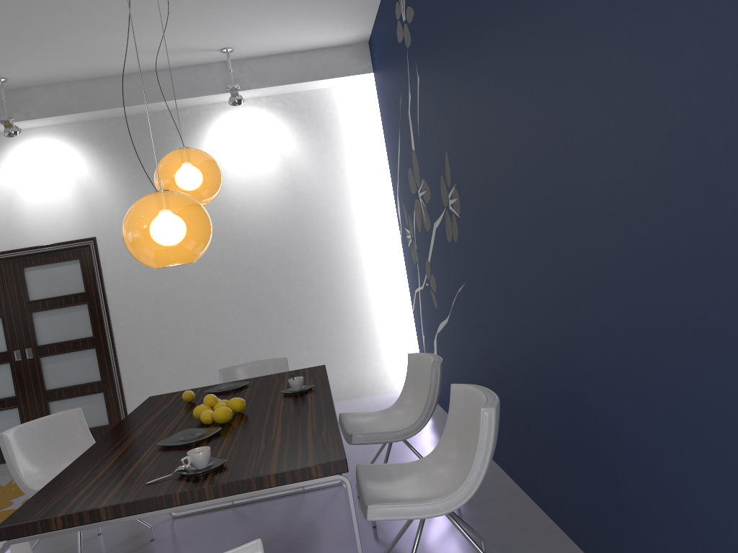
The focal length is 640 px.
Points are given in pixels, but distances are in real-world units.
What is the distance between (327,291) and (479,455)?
14.1 ft

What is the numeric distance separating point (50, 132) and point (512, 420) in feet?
17.3

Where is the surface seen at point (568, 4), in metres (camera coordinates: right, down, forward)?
(0.65, -0.89, 2.09)

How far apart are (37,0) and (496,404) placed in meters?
4.06

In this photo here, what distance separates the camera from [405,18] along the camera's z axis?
4.49 m

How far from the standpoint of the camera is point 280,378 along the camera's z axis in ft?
12.8

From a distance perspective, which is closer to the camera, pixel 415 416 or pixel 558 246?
pixel 558 246

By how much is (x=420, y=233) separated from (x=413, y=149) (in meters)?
0.70

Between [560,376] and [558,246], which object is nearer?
[558,246]

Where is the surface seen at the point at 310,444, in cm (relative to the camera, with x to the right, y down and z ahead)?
(-22, 62, 236)

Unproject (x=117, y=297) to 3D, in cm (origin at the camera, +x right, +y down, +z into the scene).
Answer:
(-251, 21, 636)

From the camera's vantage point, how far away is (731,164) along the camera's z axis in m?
1.46

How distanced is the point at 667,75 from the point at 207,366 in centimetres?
557

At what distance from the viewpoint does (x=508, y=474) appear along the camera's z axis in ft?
12.5

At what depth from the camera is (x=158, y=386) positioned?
21.0 ft

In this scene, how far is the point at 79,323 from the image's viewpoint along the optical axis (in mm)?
6362

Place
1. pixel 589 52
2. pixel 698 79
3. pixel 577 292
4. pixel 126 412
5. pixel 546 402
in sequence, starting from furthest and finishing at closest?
pixel 126 412 → pixel 546 402 → pixel 577 292 → pixel 589 52 → pixel 698 79

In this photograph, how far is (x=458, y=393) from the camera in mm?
2840

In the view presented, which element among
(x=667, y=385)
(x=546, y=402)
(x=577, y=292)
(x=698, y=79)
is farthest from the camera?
(x=546, y=402)

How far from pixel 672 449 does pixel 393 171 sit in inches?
176

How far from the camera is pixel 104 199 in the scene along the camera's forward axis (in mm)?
6333

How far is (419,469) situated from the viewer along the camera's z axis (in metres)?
2.81
